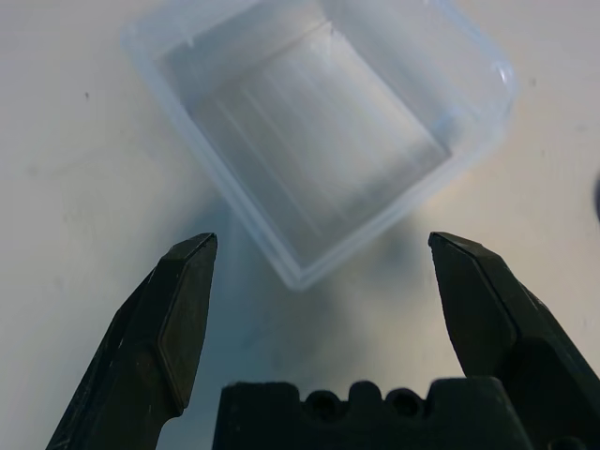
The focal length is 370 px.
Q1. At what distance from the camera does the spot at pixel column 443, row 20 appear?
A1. 7.8 inches.

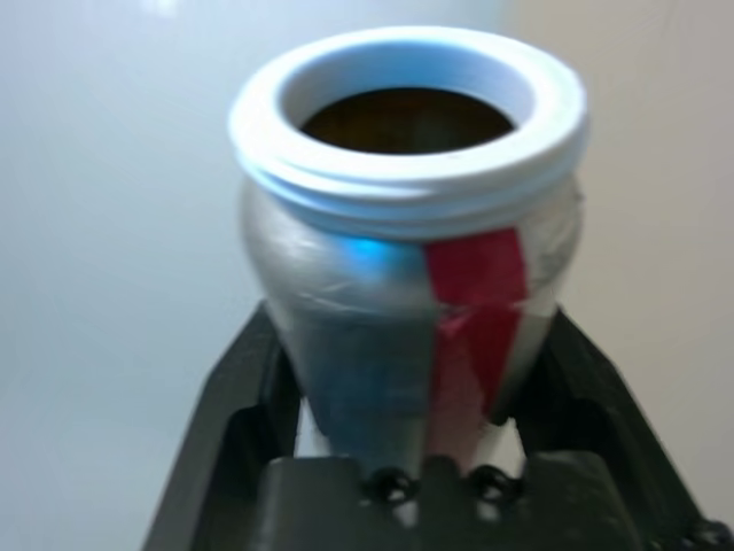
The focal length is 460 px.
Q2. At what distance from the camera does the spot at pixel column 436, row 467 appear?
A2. 2.4 inches.

